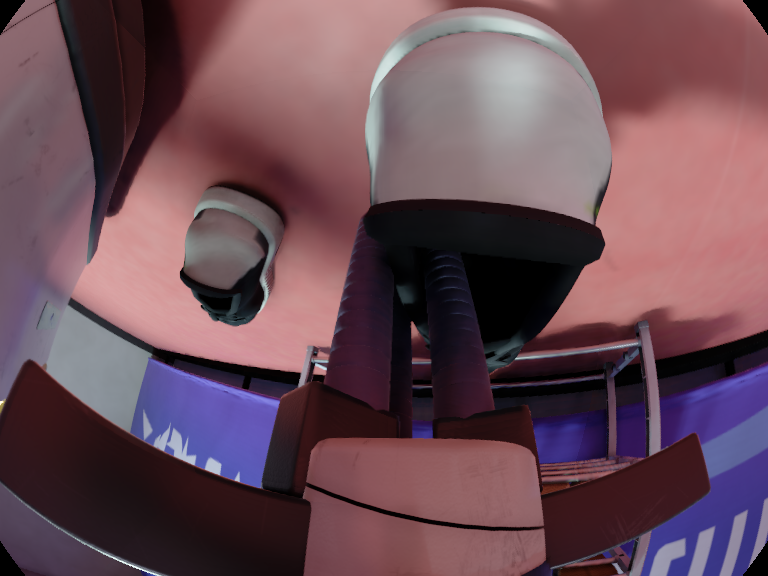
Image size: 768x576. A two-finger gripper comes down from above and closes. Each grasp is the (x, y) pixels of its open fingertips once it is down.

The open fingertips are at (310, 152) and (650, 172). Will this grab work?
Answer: Yes

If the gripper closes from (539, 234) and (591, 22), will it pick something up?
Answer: Yes

